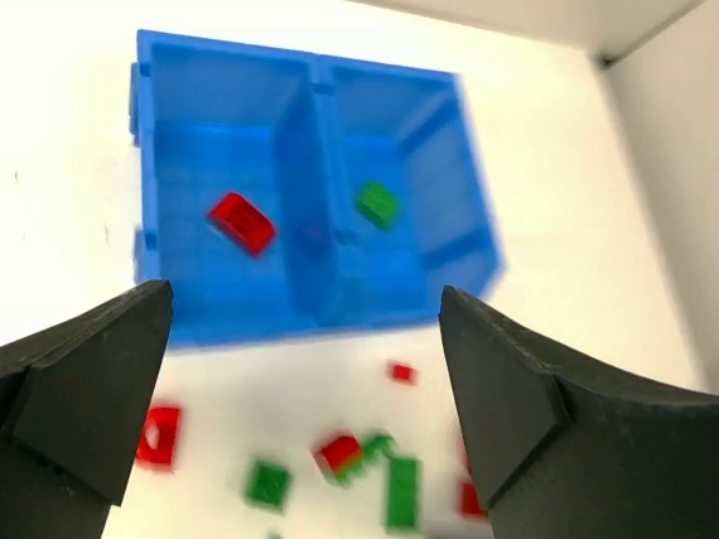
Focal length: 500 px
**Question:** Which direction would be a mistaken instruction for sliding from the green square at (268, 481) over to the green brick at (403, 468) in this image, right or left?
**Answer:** left

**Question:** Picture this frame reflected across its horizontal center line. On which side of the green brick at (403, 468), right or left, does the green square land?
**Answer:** left

